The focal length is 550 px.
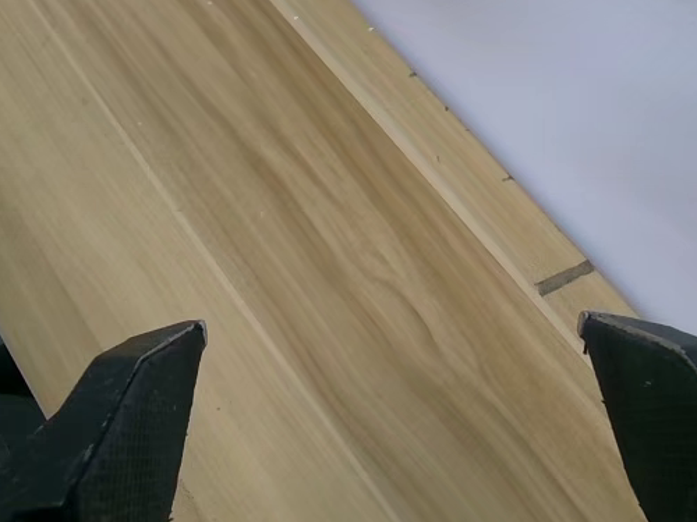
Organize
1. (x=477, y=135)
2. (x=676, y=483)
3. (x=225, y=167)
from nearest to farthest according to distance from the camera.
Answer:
(x=676, y=483) < (x=225, y=167) < (x=477, y=135)

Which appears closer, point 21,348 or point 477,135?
point 21,348

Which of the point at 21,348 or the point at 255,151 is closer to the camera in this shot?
the point at 21,348

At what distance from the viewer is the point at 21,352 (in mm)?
234

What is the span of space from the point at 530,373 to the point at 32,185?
0.269 meters

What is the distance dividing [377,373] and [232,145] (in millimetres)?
148

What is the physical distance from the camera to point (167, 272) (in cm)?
26.0

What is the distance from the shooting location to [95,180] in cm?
27.6

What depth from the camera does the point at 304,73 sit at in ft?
1.121

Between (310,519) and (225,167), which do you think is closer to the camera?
(310,519)

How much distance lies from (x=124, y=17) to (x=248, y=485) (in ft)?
0.927

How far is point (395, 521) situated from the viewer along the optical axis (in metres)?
0.231

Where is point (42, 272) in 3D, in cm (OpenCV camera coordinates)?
(-14.3, 0.5, 25.1)

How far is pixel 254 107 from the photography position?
12.55 inches

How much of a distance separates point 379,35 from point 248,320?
22.8 cm

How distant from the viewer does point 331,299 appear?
0.886 feet

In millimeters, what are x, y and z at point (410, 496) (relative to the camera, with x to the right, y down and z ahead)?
(28, 105, 237)

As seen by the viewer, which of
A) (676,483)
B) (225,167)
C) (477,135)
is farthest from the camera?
(477,135)

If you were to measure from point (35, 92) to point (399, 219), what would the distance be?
0.691 ft

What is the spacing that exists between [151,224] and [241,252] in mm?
47

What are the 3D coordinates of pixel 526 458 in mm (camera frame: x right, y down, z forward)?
(85, 95, 255)

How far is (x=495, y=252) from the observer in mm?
310

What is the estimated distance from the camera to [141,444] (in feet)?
0.231
